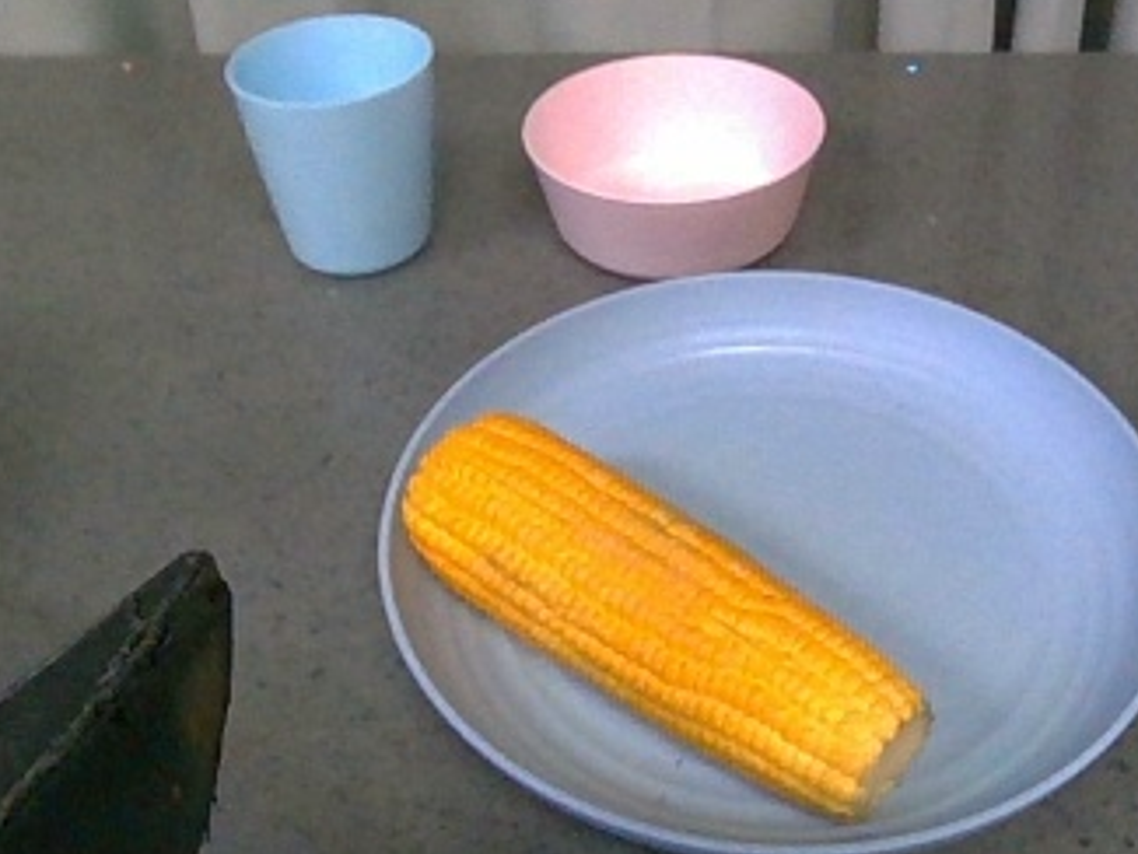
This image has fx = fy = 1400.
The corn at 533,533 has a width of 47 mm.
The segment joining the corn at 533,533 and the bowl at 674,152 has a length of 270 mm.
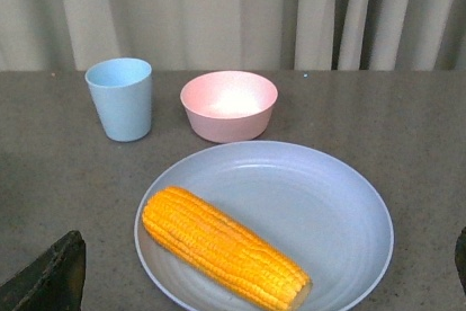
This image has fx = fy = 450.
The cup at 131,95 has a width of 68 mm.
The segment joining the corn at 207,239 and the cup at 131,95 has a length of 225 mm.
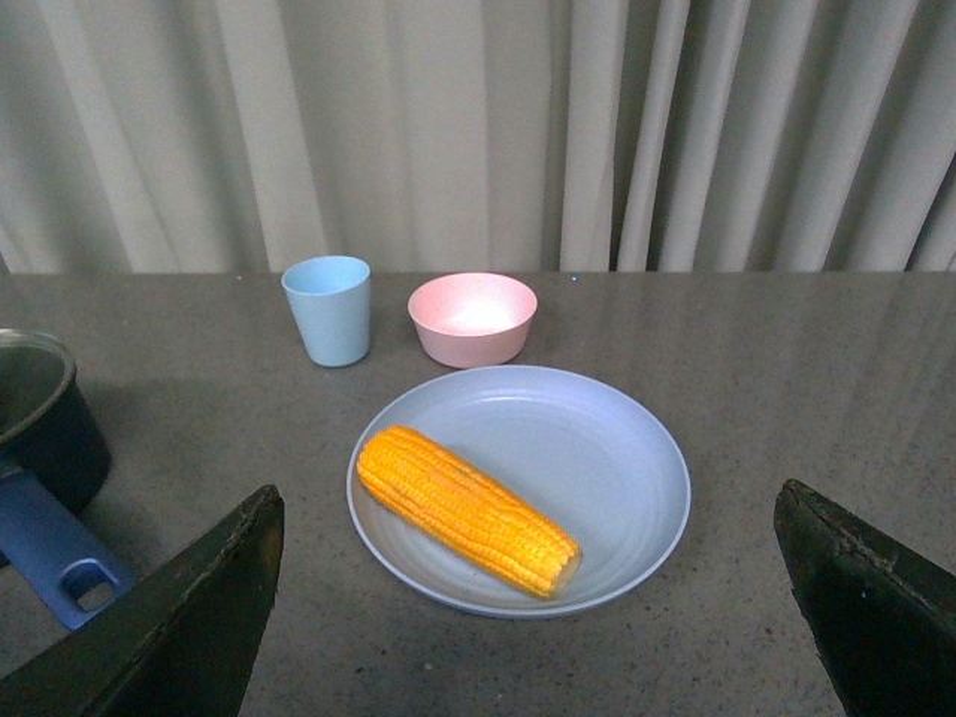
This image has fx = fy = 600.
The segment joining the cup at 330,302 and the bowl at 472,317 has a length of 159 mm.
